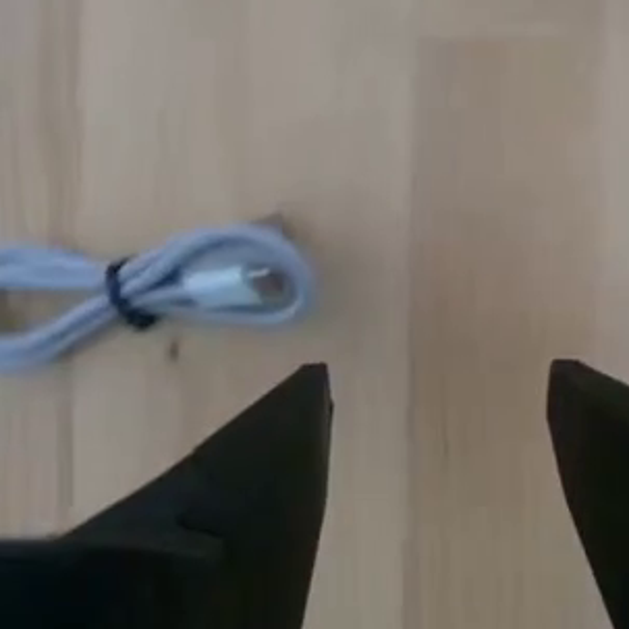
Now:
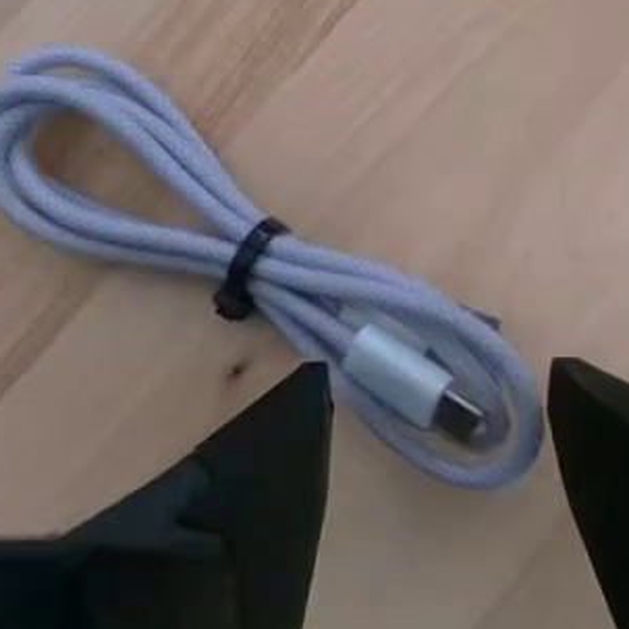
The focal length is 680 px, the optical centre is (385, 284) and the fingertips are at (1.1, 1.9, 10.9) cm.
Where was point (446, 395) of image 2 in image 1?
[246, 276]
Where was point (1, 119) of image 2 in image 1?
out of view
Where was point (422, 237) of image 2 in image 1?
[211, 199]
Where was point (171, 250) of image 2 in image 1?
[80, 322]
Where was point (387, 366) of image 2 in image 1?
[211, 285]
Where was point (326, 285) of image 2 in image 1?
[161, 268]
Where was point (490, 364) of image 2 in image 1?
[260, 245]
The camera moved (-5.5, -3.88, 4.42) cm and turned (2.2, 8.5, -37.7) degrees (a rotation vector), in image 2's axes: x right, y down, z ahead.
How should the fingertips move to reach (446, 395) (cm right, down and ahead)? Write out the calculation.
Match in image 1: (246, 276)
Lens distortion: small
Without the rotation = (246, 276) rotated by (-2.2, -8.5, 37.7) degrees = (172, 181)
Disparity in x = 172 − 446 = -274 px
Pixels from centre = 172 − 385 = -213 px
Depth = (focal length × move right − pixels from centre × move ahead) / disparity = (680 × (-5.5) − (-213) × 4.42) / (-274) = (-3740 − (-941.46)) / (-274) = -2798.54 / (-274) = 10.2 cm
Right of the camera = (x − centre x) × depth / focal length = (446 − 385) × 10.2 / 680 = 0.9 cm
Down from the camera = (y − centre y) × depth / focal length = (395 − 284) × 10.2 / 680 = 1.7 cm
Offset = (right, down, depth) − fingertips = (0.9, 1.7, 10.2) − (1.1, 1.9, 10.9) = (-0.2, -0.2, -0.7) cm
Would closing now pinch that exact spot? yes
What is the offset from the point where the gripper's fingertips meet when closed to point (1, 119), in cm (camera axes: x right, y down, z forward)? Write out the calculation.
Match in image 1: out of view, so can't triangulate
Estimated depth ≈ 11.8 cm
Right of the camera = (x − centre x) × depth / focal length = (1 − 385) × 11.8 / 680 = -6.7 cm
Down from the camera = (y − centre y) × depth / focal length = (119 − 284) × 11.8 / 680 = -2.9 cm
Offset = (right, down, depth) − fingertips = (-6.7, -2.9, 11.8) − (1.1, 1.9, 10.9) = (-7.8, -4.8, 0.9) cm
Would closing now pinch that exact spot? no
